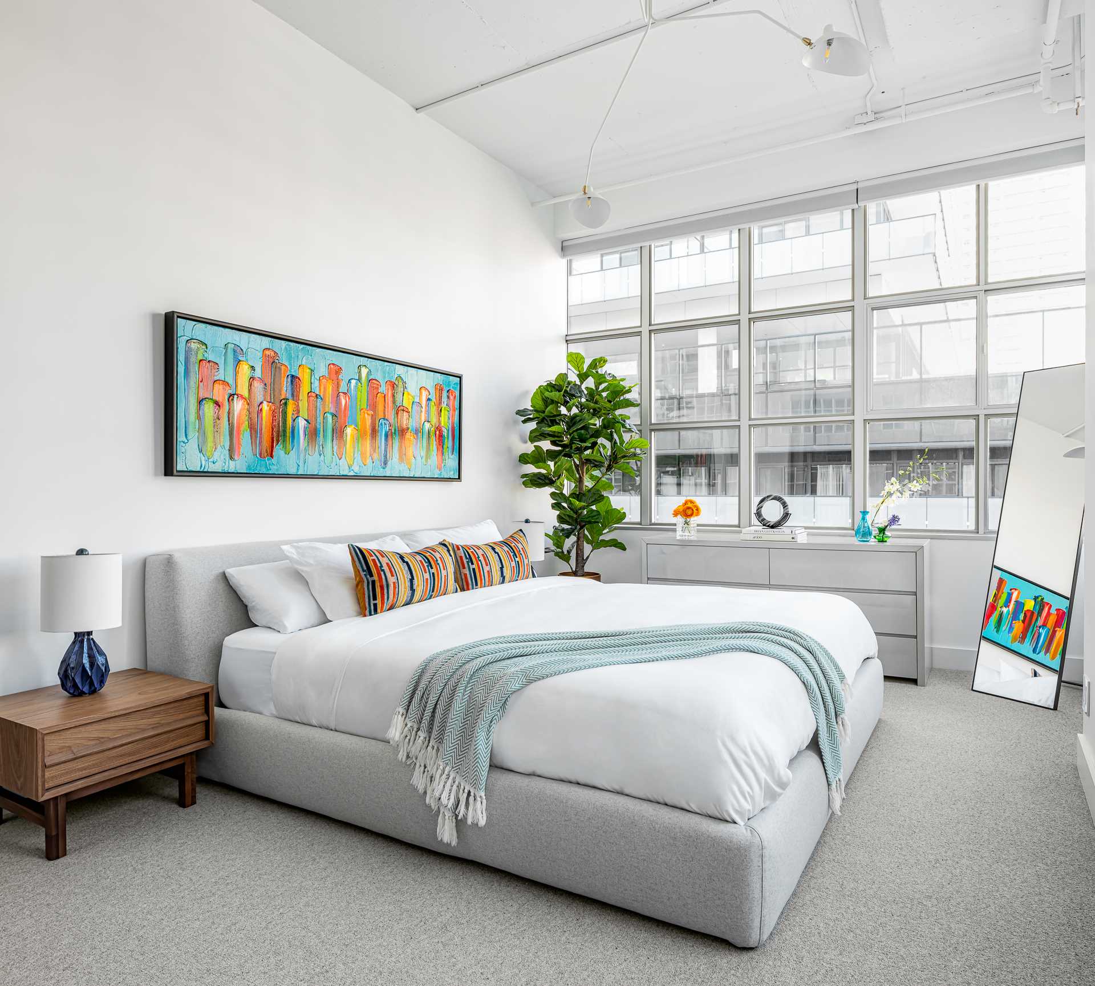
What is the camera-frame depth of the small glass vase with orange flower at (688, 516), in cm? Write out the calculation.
Edges: (686, 498), (686, 539)
Physical size across the view ≈ 28.0 cm
Size in pixels = 539 - 498 = 41 px
Focal length ≈ 740 px
Distance = focal length * physical size / size in pixels = 740 * 28.0 / 41 = 505.4 cm
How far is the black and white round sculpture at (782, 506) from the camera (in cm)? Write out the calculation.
Edges: (754, 514), (791, 514)
Physical size across the view ≈ 25.3 cm
Size in pixels = 791 - 754 = 37 px
Distance = focal length * physical size / size in pixels = 740 * 25.3 / 37 = 506.0 cm
